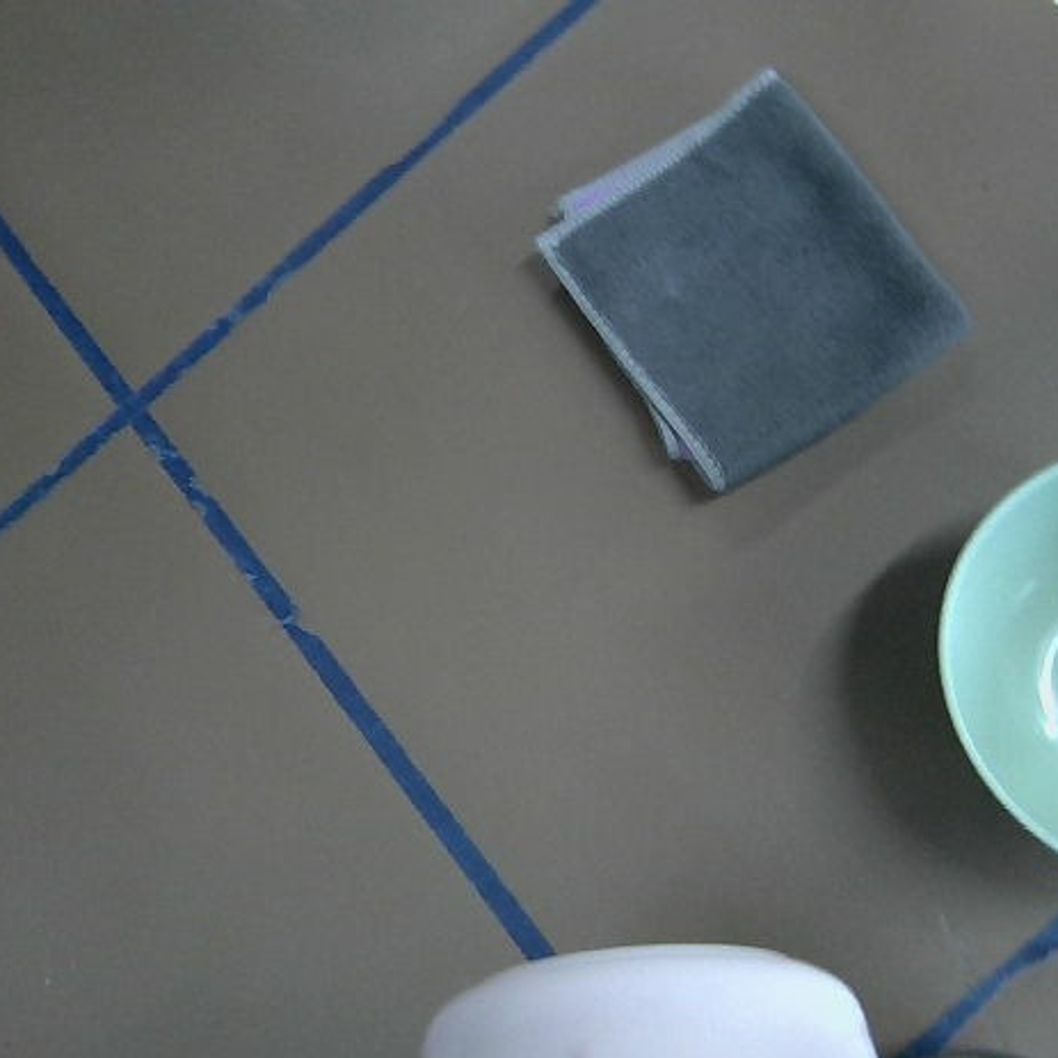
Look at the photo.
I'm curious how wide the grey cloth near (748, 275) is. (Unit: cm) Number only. 11.8
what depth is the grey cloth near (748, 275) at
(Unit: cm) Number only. 41.1
